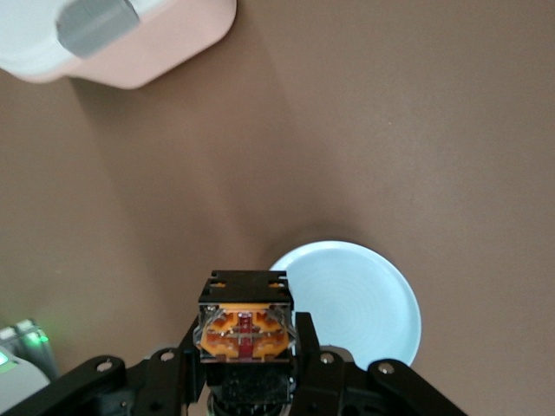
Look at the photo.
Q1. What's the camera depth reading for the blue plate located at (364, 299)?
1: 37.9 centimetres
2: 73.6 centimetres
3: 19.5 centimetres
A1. 1

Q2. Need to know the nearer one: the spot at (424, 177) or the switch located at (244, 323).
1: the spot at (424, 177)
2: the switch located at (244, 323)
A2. 2

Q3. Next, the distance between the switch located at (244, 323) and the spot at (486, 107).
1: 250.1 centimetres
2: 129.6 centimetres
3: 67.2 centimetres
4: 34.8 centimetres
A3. 4

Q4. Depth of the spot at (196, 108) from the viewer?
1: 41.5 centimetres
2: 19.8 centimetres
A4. 1

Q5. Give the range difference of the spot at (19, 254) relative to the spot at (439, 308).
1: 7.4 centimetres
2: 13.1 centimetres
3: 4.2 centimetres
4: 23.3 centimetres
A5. 2

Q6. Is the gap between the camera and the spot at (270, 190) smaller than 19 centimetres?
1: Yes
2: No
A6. 2

